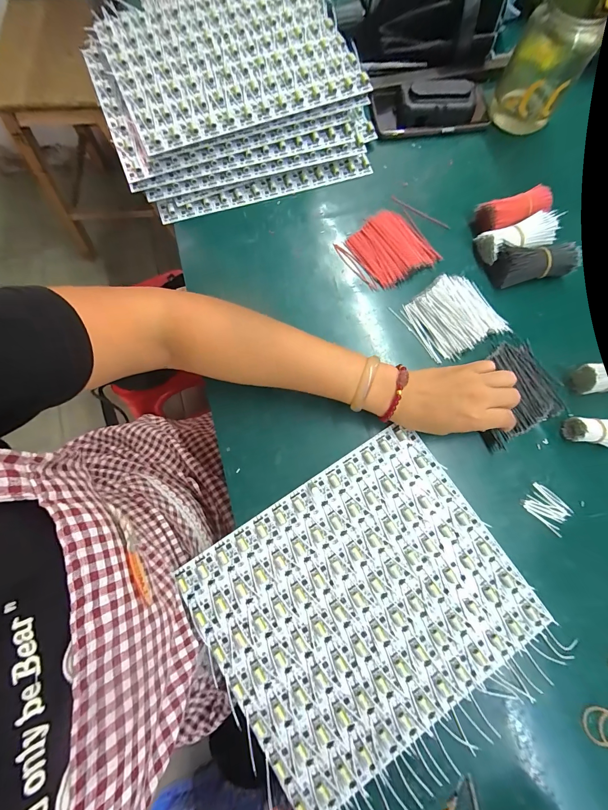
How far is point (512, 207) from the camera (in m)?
0.41
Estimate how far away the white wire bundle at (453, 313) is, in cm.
39.8
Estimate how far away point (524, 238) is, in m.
0.40
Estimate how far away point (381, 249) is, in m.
0.41
